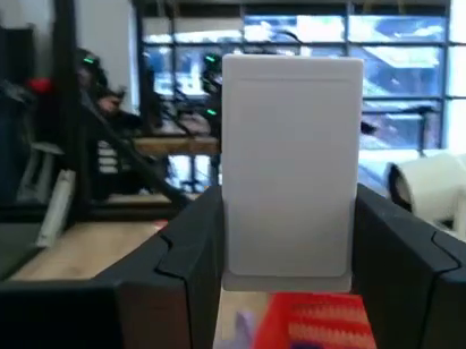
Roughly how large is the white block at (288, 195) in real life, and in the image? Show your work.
Physical size ≈ 6.2 cm
Opposite edges: (286, 290), (293, 57)
Size in pixels = √((293 − 286)² + (290 − 57)²) = 233 px
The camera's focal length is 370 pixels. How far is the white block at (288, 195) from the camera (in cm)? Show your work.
Depth = focal length × physical size ÷ size in pixels = 370 × 6.2 ÷ 233 = 9.8 cm
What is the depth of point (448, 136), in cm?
430.7
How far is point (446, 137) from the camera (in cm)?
430.5
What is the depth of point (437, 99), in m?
4.264
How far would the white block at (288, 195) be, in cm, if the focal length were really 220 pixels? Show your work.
Depth = focal length × physical size ÷ size in pixels = 220 × 6.2 ÷ 233 = 5.9 cm
